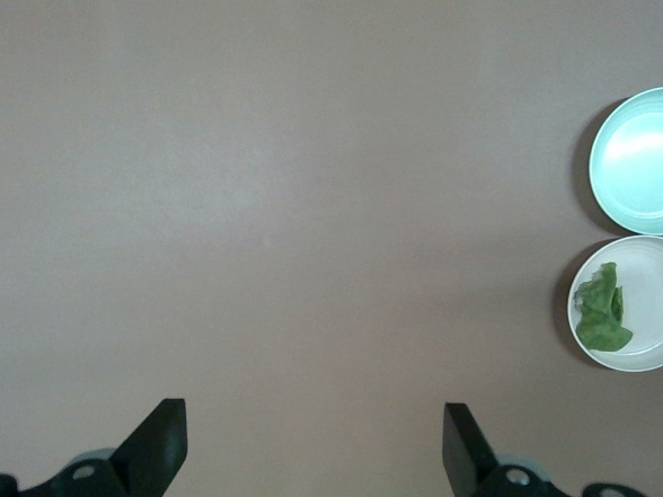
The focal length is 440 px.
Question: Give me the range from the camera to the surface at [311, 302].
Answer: 64.7 centimeters

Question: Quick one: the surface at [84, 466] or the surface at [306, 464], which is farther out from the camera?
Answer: The surface at [306, 464]

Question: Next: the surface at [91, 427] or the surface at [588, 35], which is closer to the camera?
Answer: The surface at [588, 35]

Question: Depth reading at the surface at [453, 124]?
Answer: 61.1 centimeters

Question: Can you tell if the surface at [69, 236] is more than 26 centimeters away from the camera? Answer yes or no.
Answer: Yes

